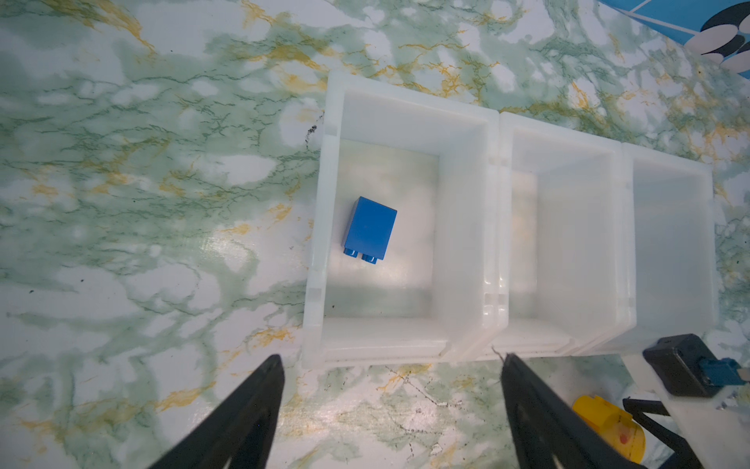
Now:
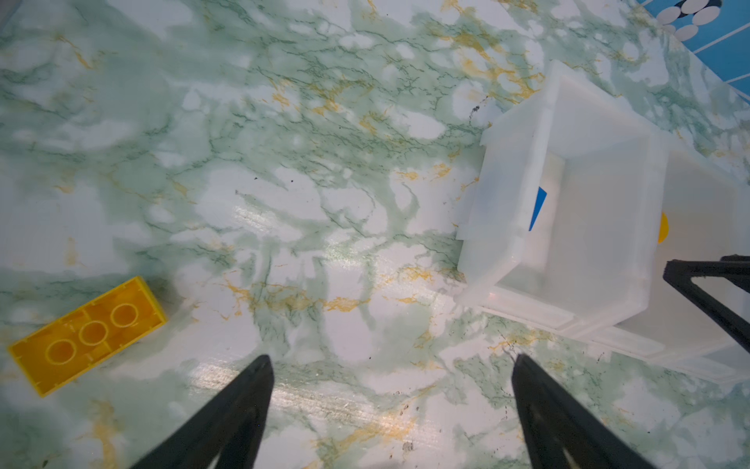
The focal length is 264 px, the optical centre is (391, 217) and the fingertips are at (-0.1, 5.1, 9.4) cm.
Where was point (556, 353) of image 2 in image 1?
[462, 370]
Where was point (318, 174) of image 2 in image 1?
[116, 263]
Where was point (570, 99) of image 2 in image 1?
[365, 107]
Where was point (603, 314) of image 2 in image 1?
[469, 337]
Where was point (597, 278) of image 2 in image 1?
[462, 295]
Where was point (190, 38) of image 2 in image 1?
out of view
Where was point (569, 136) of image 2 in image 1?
[408, 137]
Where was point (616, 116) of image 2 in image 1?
[433, 111]
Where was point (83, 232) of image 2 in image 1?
out of view
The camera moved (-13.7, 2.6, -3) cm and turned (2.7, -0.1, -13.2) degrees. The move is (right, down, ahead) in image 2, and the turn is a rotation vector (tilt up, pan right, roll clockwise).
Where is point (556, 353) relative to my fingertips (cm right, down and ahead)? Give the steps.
Match in image 1: (462, 370)
Lens distortion: small
Without the rotation = (462, 370) rotated by (-2.7, 0.1, 13.2) degrees = (425, 400)
Disparity in x = 425 - 556 = -131 px
Pixels from centre = 425 - 391 = 34 px
Depth = (focal length · move right - pixels from centre · move ahead) / disparity = (264 · (-13.7) - 34 · (-3)) / (-131) = (-3616.8 - (-102)) / (-131) = -3514.8 / (-131) = 26.8 cm
Right of the camera ≈ 16.7 cm
Down from the camera ≈ 13.1 cm
From the fingertips = (right, down, depth) - fingertips = (16.7, 13.1, 26.8) - (-0.1, 5.1, 9.4) = (16.8, 8.0, 17.4) cm
Between the fingers? no
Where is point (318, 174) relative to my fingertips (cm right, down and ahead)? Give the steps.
Match in image 1: (116, 263)
Lens distortion: small
Without the rotation = (116, 263) rotated by (-2.7, 0.1, 13.2) degrees = (111, 211)
Disparity in x = 111 - 318 = -207 px
Pixels from centre = 111 - 391 = -280 px
Depth = (focal length · move right - pixels from centre · move ahead) / disparity = (264 · (-13.7) - (-280) · (-3)) / (-207) = (-3616.8 - 840) / (-207) = -4456.8 / (-207) = 21.5 cm
Right of the camera ≈ -6.0 cm
Down from the camera ≈ -3.3 cm
From the fingertips = (right, down, depth) - fingertips = (-6.0, -3.3, 21.5) - (-0.1, 5.1, 9.4) = (-5.9, -8.4, 12.1) cm
Between the fingers? no
